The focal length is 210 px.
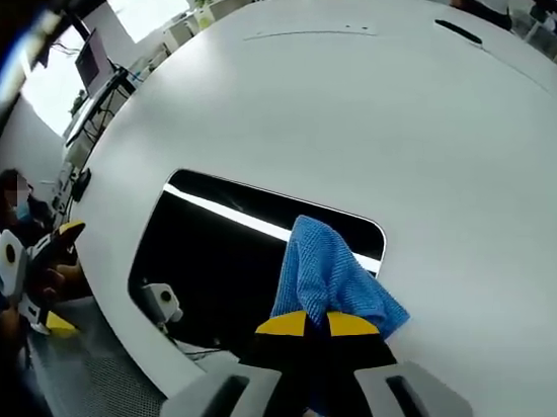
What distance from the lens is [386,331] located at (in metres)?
0.10

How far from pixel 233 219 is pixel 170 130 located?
22.0 centimetres

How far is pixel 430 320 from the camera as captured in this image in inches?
3.94

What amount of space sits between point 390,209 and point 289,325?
0.11m

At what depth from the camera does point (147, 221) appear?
22.2 cm

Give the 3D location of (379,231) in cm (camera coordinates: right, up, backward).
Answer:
(6.8, -1.5, -13.2)

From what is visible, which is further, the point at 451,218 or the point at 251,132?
the point at 251,132

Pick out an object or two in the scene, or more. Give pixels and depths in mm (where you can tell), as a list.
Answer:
- bunched blue microfibre cleaning cloth [331,272]: 110 mm
- mirror [223,258]

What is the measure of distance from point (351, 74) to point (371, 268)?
0.750 feet

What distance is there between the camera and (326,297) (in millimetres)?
102

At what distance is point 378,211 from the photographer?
0.14 m

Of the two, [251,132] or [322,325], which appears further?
[251,132]

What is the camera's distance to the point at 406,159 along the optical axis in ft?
0.49

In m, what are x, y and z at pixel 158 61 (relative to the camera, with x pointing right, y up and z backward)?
(-2.264, 2.629, -2.698)

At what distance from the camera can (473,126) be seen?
5.48 inches

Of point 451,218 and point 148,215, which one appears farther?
point 148,215

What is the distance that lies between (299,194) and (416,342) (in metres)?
0.14

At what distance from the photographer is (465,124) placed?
143 millimetres
